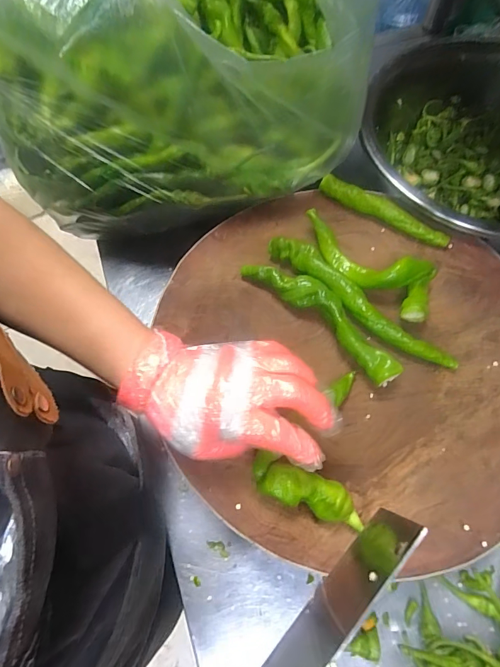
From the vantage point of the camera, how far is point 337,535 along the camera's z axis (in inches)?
13.67

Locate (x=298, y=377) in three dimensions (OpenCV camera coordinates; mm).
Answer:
(36, 33, 297)

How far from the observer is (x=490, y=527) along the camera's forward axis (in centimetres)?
34.6

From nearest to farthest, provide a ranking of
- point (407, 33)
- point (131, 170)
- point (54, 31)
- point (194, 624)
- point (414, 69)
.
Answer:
point (54, 31) < point (194, 624) < point (131, 170) < point (414, 69) < point (407, 33)

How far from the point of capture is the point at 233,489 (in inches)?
14.12

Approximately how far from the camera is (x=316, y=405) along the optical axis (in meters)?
0.292

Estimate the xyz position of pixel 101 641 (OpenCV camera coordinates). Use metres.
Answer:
(-0.107, 0.221, 0.286)

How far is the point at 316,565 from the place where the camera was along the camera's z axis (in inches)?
13.25

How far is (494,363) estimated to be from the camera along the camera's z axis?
405mm

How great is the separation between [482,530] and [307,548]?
6.02 inches

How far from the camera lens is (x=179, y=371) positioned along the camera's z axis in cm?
30.6

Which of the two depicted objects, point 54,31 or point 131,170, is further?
point 131,170

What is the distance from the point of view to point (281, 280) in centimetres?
42.1

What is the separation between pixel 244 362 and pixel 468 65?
2.034 ft

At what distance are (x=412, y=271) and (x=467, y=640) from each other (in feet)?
1.188

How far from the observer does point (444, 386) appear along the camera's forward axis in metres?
0.399

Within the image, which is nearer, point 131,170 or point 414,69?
point 131,170

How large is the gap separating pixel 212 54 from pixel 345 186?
211mm

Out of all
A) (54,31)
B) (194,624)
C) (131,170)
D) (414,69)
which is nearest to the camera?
(54,31)

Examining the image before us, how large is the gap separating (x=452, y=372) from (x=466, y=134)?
398 mm

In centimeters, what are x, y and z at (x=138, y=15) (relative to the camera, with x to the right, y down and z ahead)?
(-9.2, -26.3, 32.9)

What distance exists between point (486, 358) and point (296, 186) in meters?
0.273

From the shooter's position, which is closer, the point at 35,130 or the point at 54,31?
the point at 54,31
